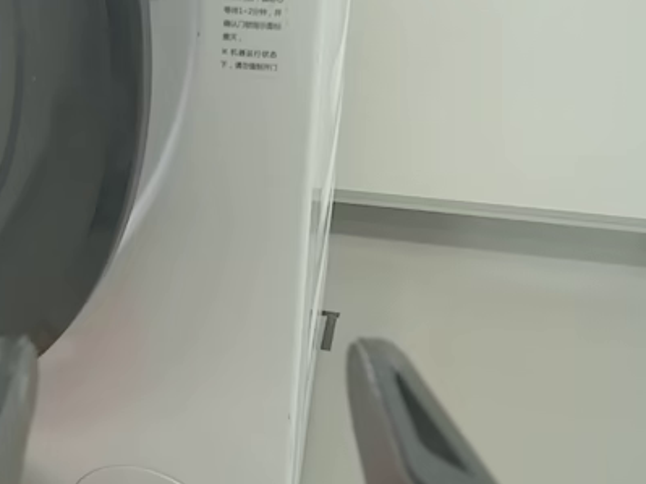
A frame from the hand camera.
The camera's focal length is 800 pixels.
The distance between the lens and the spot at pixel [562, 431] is 78.7 cm.
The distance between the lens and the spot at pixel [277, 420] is 47.7 cm.
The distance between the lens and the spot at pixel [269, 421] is 47.7 cm.
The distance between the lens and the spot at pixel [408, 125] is 98.1 cm.
